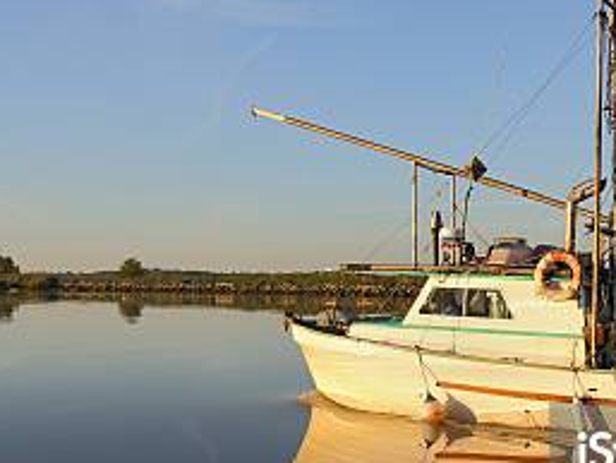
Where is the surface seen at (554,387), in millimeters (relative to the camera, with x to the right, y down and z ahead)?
(5485, 3468, 16665)

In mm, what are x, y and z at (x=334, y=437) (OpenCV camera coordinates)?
(621, 4765, 17778)

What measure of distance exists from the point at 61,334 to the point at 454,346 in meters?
32.0

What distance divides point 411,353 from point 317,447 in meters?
3.64

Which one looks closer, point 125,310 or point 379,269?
point 379,269

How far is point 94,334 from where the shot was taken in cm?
4573

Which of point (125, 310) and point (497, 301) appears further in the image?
point (125, 310)

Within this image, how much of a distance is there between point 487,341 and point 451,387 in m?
1.42

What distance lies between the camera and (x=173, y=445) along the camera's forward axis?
17.0 m

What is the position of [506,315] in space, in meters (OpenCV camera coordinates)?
(4.82, 2.04, 18.44)

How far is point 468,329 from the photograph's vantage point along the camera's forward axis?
742 inches

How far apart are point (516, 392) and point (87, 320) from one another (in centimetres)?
4664

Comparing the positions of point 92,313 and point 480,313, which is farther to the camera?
point 92,313

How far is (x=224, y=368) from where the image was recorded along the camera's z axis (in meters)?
30.6

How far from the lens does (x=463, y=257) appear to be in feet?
65.4

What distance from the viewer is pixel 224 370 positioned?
98.2 ft

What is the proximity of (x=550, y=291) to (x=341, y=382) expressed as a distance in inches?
251

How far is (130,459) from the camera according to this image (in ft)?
51.4

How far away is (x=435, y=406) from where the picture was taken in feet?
59.8

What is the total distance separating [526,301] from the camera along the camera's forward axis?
1820 cm

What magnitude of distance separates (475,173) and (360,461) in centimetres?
844
